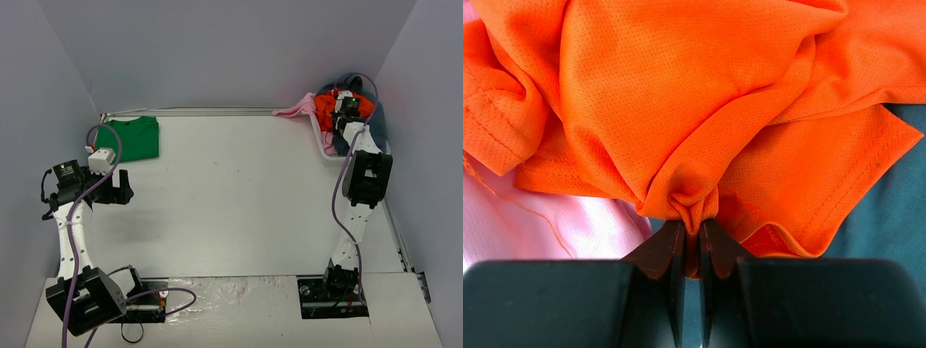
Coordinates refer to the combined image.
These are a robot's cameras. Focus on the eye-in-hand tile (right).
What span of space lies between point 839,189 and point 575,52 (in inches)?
5.58

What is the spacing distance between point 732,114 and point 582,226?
0.311 feet

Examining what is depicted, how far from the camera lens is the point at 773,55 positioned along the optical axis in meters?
0.116

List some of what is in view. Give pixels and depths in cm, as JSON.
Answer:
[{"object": "dark blue-green cloth", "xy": [897, 210], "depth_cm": 15.5}, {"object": "pink cloth", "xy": [571, 224], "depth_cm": 14.7}, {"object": "orange shirt", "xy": [680, 94], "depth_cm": 11.0}]

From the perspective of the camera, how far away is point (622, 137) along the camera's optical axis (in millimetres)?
108

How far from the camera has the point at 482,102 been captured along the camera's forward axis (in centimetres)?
9.4

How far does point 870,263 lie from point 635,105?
0.305ft

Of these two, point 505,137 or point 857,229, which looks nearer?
point 505,137

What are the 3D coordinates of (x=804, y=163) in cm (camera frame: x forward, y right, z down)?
(15.1, 6.0, -0.5)

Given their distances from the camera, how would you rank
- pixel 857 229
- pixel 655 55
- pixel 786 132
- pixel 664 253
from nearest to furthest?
pixel 664 253
pixel 655 55
pixel 786 132
pixel 857 229

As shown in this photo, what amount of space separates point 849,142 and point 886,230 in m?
0.055

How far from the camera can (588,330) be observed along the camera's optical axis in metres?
0.032

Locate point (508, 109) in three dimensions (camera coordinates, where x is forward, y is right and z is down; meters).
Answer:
(0.097, -0.063, -0.022)

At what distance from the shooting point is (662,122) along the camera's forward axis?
0.110 metres

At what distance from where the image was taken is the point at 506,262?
34mm

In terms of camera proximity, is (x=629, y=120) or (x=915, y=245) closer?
(x=629, y=120)

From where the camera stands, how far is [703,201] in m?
0.117

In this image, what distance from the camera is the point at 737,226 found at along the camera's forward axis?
144 millimetres
